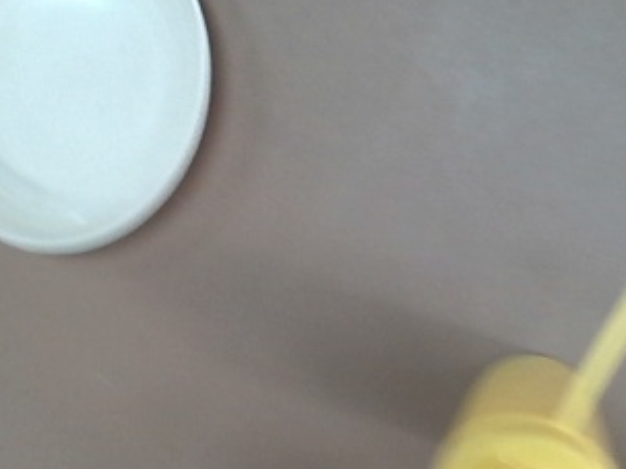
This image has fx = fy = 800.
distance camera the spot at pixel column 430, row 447 ~43.0 centimetres
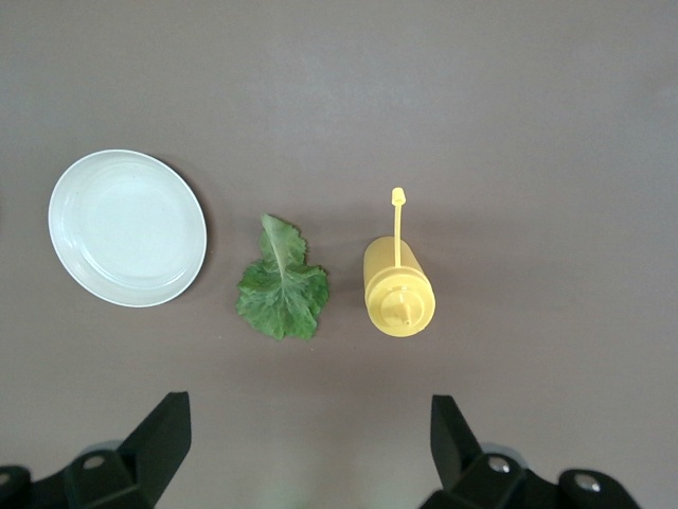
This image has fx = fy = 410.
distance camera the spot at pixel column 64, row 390 ~59.2 centimetres
